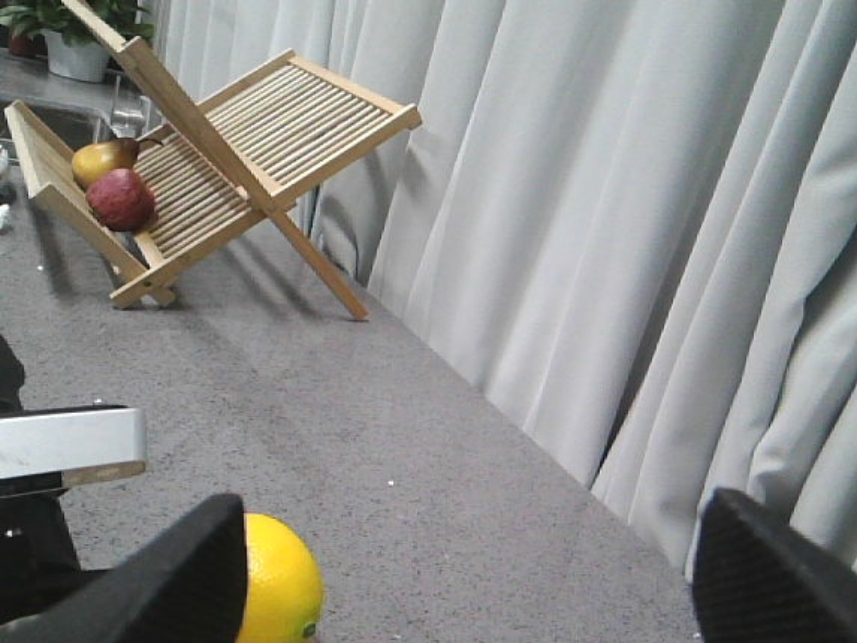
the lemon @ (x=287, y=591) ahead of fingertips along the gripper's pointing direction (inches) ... 8.3
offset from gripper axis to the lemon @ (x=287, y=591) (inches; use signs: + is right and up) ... -3.8, -7.1
